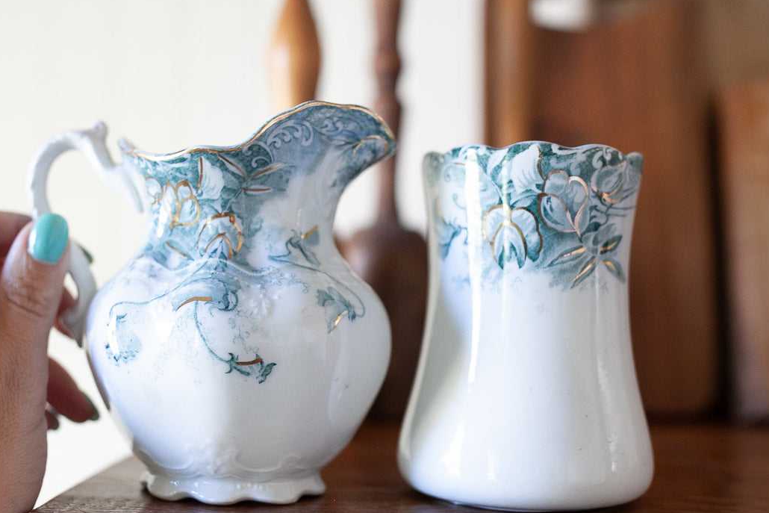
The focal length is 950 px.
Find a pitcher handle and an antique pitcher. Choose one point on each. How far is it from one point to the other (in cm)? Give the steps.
Pitcher handle: pixel (42, 206), depth ≈ 30.9 cm
Antique pitcher: pixel (236, 306), depth ≈ 26.6 cm
Gap in the image plane ≈ 7.4 cm
Depth gap = 30.9 − 26.6 = 4.3 cm
Distance = √(gap in the image plane² + depth gap²) = √(7.4² + 4.3²) = 8.6 cm
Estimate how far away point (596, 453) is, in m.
0.27
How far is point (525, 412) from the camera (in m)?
0.27
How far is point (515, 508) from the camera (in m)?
0.27
